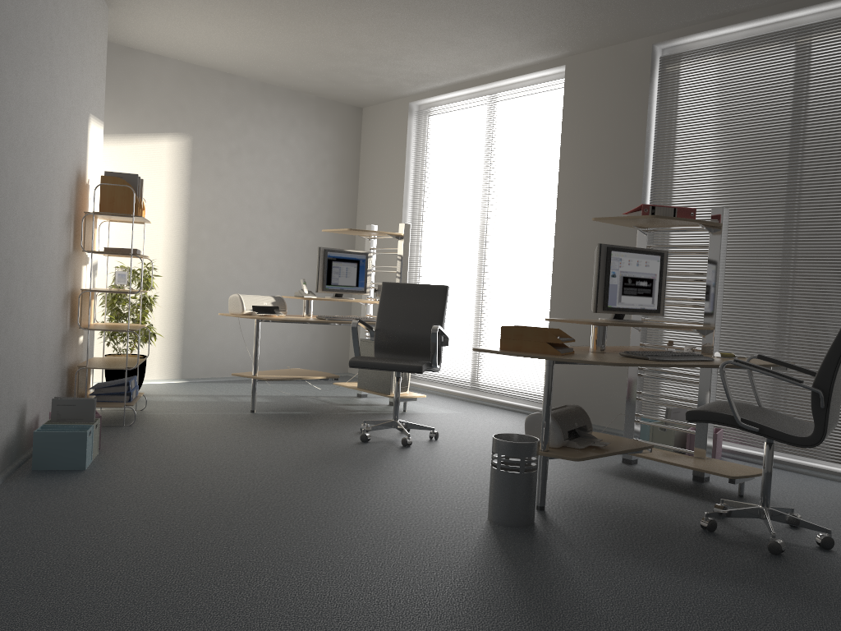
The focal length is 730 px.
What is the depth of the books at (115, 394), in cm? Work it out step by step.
Opposite edges: (95, 398), (138, 392)
Real span ≈ 29.5 cm
Span in pixels = √((138 - 95)² + (398 - 392)²) = 43 px
Distance from the camera = focal length × real span / span in pixels = 730 × 29.5 / 43 = 500.8 cm
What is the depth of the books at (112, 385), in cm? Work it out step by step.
Opposite edges: (92, 387), (138, 387)
Real span ≈ 32.1 cm
Span in pixels = 138 - 92 = 46 px
Distance from the camera = focal length × real span / span in pixels = 730 × 32.1 / 46 = 509.4 cm
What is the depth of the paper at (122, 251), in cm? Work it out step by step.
Opposite edges: (103, 250), (141, 253)
Real span ≈ 26.4 cm
Span in pixels = √((141 - 103)² + (253 - 250)²) = 38 px
Distance from the camera = focal length × real span / span in pixels = 730 × 26.4 / 38 = 507.2 cm
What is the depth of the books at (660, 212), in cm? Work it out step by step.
Opposite edges: (623, 213), (695, 218)
Real span ≈ 41.5 cm
Span in pixels = √((695 - 623)² + (218 - 213)²) = 72 px
Distance from the camera = focal length × real span / span in pixels = 730 × 41.5 / 72 = 420.8 cm
